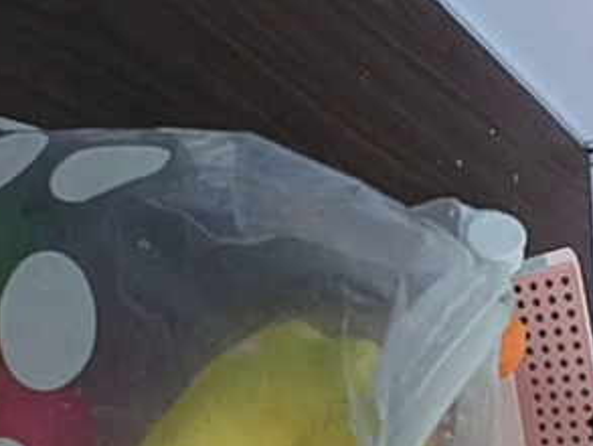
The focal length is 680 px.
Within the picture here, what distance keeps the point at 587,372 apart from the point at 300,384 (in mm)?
522

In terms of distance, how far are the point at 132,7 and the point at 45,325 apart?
29.2 cm

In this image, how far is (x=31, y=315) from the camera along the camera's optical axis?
0.135 meters

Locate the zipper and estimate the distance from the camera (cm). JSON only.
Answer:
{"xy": [442, 321], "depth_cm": 9.7}

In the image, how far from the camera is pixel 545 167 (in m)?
0.751

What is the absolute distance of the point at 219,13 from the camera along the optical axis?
1.407ft

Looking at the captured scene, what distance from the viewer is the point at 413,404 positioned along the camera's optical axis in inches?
3.39

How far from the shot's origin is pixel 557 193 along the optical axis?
2.515 ft

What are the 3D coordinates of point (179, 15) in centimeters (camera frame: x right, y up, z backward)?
(-7.4, 12.7, -40.4)

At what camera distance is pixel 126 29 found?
14.69 inches

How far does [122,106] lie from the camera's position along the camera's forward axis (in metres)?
0.365

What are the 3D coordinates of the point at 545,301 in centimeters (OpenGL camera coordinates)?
(22.1, -7.3, -57.9)

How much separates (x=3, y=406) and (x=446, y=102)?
0.547 m

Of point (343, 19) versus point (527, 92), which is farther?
point (527, 92)

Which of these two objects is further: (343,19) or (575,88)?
(575,88)

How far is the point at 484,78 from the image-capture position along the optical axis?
681 mm

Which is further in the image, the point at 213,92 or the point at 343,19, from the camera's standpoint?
the point at 343,19

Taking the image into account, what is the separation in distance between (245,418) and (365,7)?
49.0cm
